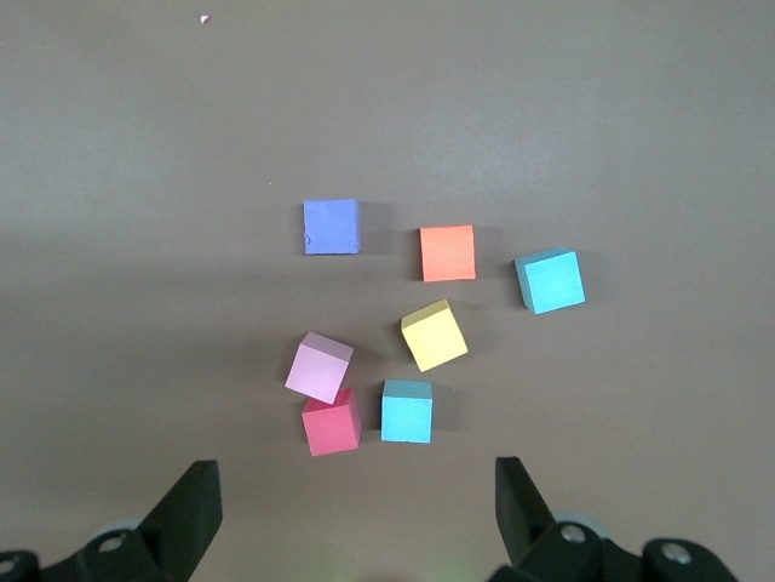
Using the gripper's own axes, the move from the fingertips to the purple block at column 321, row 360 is 6.8 centimeters left, 6.7 centimeters down and 39.4 centimeters forward.
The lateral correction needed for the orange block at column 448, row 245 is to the right.
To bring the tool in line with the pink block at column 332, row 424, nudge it left.
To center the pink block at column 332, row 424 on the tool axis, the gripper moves 5.7 centimeters left and 15.2 centimeters down.
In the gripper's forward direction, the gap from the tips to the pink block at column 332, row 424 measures 40.4 centimeters.
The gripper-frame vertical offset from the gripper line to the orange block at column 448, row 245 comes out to 7.0 centimeters up.
